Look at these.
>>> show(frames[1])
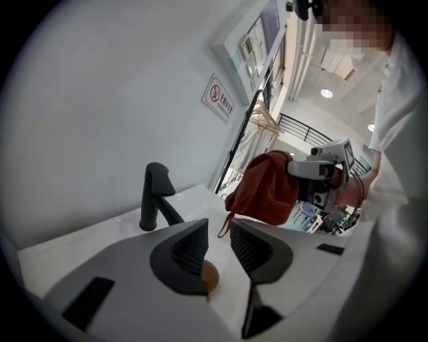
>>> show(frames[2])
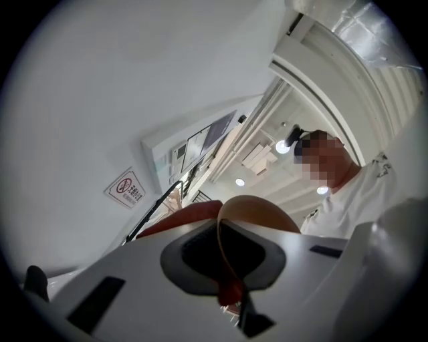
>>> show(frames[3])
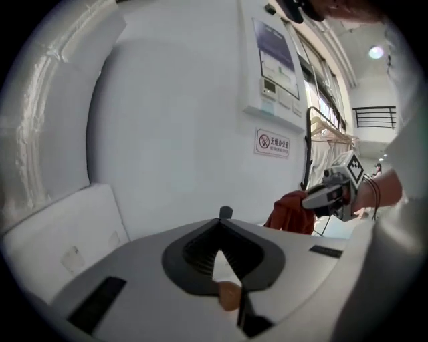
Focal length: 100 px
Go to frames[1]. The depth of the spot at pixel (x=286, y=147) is four thousand three hundred forty-two millimetres.
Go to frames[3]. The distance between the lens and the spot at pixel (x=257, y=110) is three hundred seventy-two millimetres.
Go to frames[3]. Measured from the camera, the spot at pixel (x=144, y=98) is two hundred fifty-eight millimetres away.
